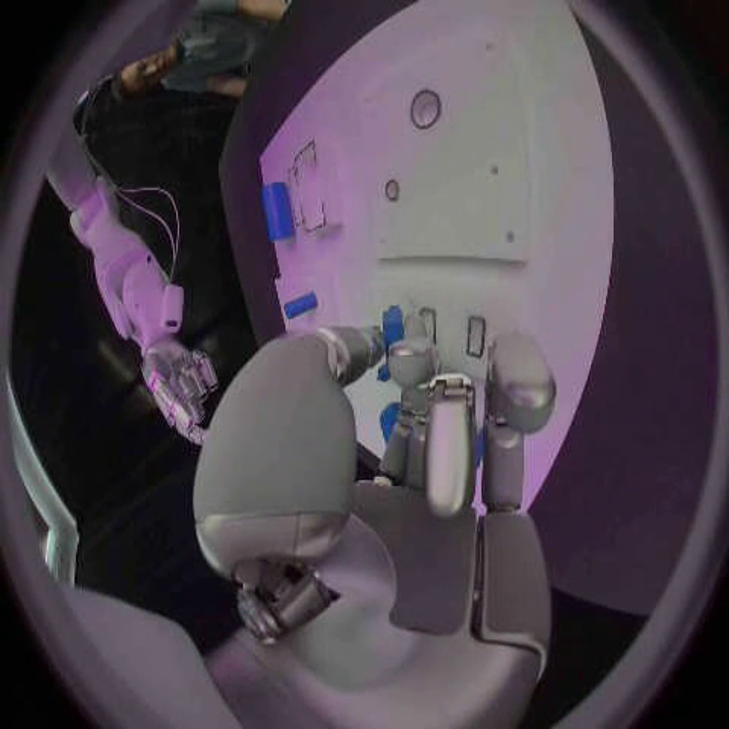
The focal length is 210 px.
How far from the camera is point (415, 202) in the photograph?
4.82 inches

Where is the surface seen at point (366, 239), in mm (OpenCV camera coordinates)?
(-1, -89, 168)

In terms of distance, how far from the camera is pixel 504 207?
8.8 centimetres

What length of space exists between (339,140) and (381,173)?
0.060 metres

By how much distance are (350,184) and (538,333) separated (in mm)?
175

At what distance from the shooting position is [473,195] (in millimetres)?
97

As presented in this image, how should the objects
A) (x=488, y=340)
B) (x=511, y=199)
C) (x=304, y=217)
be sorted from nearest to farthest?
(x=511, y=199) < (x=488, y=340) < (x=304, y=217)

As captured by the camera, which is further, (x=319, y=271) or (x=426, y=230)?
(x=319, y=271)

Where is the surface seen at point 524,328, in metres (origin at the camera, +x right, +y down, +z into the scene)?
(0.099, -0.019, 0.109)

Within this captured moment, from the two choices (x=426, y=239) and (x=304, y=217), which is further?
(x=304, y=217)

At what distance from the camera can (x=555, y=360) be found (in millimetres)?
98

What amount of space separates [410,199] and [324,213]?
84 millimetres

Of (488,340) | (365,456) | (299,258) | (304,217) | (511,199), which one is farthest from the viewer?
(365,456)

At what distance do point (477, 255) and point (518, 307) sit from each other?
36mm

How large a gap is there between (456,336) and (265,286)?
1.231 ft

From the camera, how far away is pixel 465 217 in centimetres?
10.5

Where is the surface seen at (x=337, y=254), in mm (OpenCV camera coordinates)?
(-31, -91, 199)

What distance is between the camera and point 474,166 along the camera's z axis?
0.089 meters

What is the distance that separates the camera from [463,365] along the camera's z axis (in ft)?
0.470

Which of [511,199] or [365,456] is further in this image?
[365,456]

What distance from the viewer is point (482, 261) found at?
114mm

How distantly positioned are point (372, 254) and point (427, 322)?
68 millimetres

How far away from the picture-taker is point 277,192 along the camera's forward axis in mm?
202
